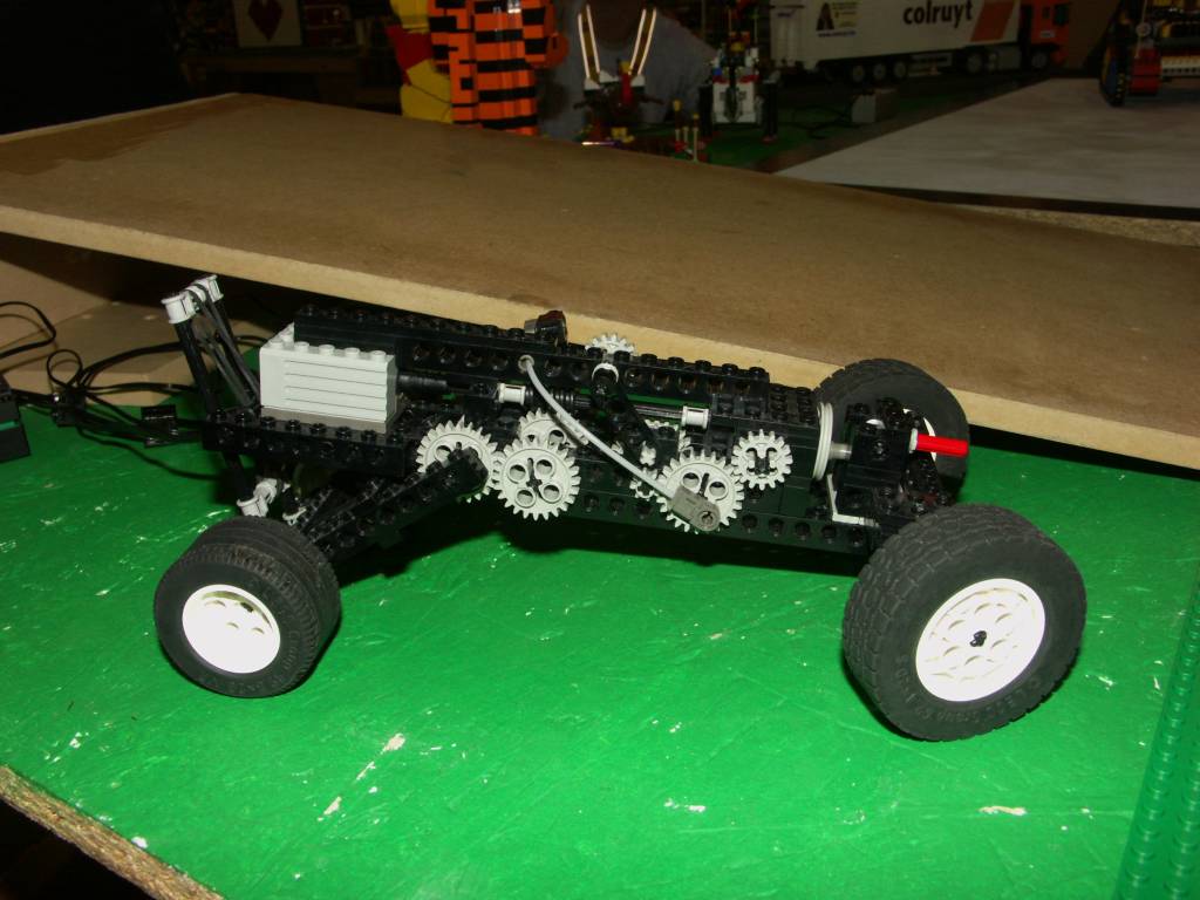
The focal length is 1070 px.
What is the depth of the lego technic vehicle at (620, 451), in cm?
34.1
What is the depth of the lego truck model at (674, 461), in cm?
34.1
